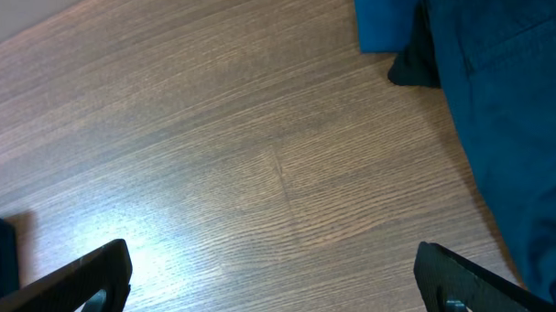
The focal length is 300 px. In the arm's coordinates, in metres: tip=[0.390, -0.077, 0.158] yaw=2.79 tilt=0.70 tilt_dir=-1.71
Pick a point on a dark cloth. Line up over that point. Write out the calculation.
Dark cloth: at (4, 278)
Spot straight below the gripper: (315, 236)
Offset right in the picture ≈ -0.317 m
Offset up in the picture ≈ -0.045 m
Picture right, in the arm's axes = (cos(yaw), sin(yaw)) = (cos(2.79), sin(2.79)) = (-0.939, 0.344)
Picture up, in the arm's axes = (-sin(yaw), cos(yaw)) = (-0.344, -0.939)
Move = offset right × picture right + offset up × picture up = -0.317 × (-0.939, 0.344) + (-0.045) × (-0.344, -0.939) = (0.313, -0.067) m
Goal = tip + move = (0.390, -0.077) + (0.313, -0.067) = (0.703, -0.144) m
Distance to move = √(0.313² + (-0.067)²) = 0.320 m
Lined up before the move (within 0.02 m)? 0.320 ≥ 0.02, so no
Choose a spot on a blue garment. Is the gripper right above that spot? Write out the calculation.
Blue garment: at (387, 0)
Spot straight below the gripper: (315, 236)
Offset right in the picture ≈ 0.074 m
Offset up in the picture ≈ 0.216 m
Picture right, in the arm's axes = (cos(yaw), sin(yaw)) = (cos(2.79), sin(2.79)) = (-0.939, 0.344)
Picture up, in the arm's axes = (-sin(yaw), cos(yaw)) = (-0.344, -0.939)
Move = offset right × picture right + offset up × picture up = 0.074 × (-0.939, 0.344) + 0.216 × (-0.344, -0.939) = (-0.144, -0.177) m
Goal = tip + move = (0.390, -0.077) + (-0.144, -0.177) = (0.246, -0.254) m
Distance to move = √((-0.144)² + (-0.177)²) = 0.228 m
Lined up (within 0.02 m)? 0.228 ≥ 0.02, so no
